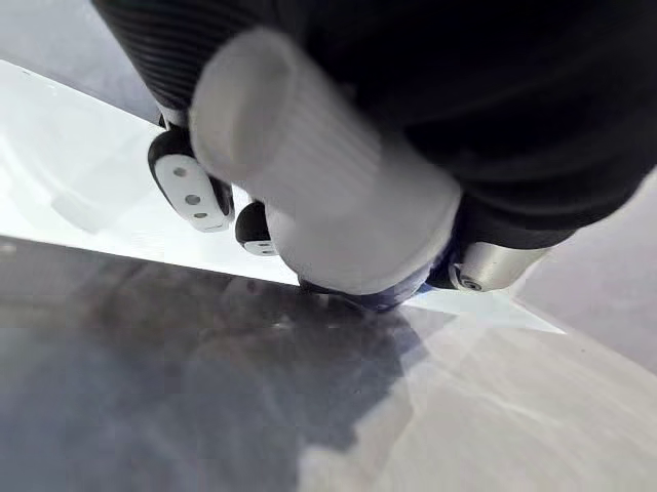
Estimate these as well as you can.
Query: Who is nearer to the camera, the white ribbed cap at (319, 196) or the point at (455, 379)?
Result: the white ribbed cap at (319, 196)
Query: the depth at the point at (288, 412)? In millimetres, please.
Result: approx. 64 mm
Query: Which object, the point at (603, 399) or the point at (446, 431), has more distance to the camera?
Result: the point at (603, 399)
